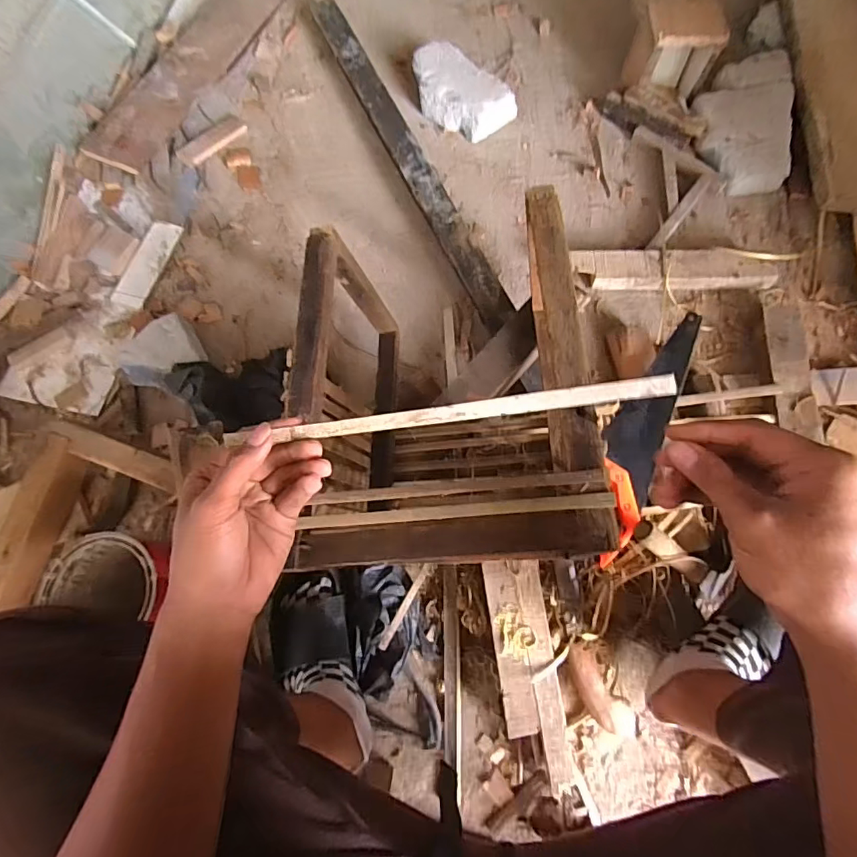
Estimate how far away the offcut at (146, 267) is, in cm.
91.5
